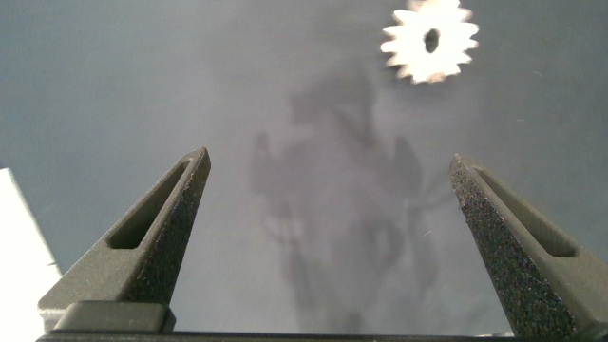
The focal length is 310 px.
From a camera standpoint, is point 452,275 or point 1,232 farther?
point 1,232

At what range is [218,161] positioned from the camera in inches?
10.01

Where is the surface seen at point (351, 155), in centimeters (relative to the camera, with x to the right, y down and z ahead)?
(3.7, -1.2, 24.4)

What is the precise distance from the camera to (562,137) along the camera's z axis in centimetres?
22.7

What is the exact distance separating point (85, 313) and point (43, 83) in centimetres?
27.2

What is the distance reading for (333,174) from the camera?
24.9 centimetres

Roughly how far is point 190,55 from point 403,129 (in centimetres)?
17.2

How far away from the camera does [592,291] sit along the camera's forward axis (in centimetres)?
6.9

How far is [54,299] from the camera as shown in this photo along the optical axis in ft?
0.211

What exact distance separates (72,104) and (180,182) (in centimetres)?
22.0

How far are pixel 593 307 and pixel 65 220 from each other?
356 millimetres

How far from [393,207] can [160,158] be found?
0.650ft

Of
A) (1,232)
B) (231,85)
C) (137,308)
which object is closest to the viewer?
(137,308)

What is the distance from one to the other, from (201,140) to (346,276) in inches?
6.73

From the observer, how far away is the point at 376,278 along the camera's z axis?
271 millimetres

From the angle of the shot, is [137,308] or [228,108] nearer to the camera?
[137,308]

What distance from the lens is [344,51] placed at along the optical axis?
22.4cm

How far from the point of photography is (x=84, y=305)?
6.2 centimetres

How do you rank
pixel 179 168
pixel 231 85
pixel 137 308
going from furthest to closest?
1. pixel 231 85
2. pixel 179 168
3. pixel 137 308

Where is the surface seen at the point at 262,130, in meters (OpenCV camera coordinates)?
(-0.033, -0.032, 0.244)

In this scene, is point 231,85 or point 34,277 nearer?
point 231,85

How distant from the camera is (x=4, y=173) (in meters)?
0.274

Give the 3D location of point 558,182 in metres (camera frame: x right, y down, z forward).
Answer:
(0.197, 0.009, 0.236)
